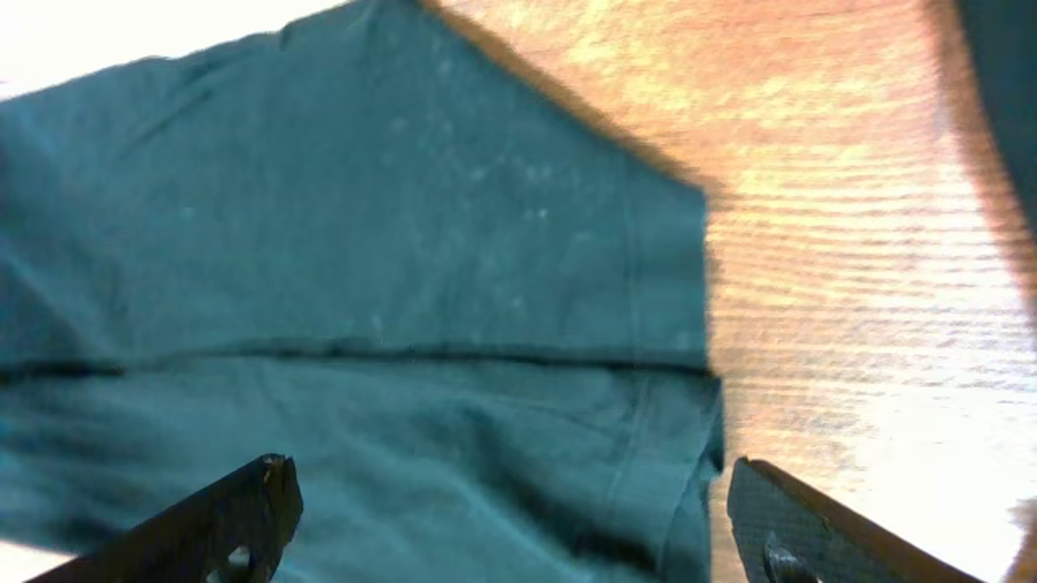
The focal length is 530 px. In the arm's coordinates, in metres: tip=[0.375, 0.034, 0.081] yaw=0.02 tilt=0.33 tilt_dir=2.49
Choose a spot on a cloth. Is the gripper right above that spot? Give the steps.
Cloth: at (350, 272)
Going straight down, the gripper lands at: (586, 331)
Gap right in the image ≈ -0.093 m
Gap up in the image ≈ 0.015 m
Image right, in the arm's axes = (cos(yaw), sin(yaw)) = (cos(0.02), sin(0.02)) = (1.000, 0.020)
Image up, in the arm's axes = (-sin(yaw), cos(yaw)) = (-0.020, 1.000)
Move = gap right * image right + gap up * image up = -0.093 * (1.000, 0.020) + 0.015 * (-0.020, 1.000) = (-0.093, 0.013) m
Target = tip + move = (0.375, 0.034) + (-0.093, 0.013) = (0.282, 0.047) m
Length of the move = sqrt((-0.093)^2 + 0.013^2) = 0.094 m
Lined up (within 0.02 m)? 0.094 >= 0.02, so no
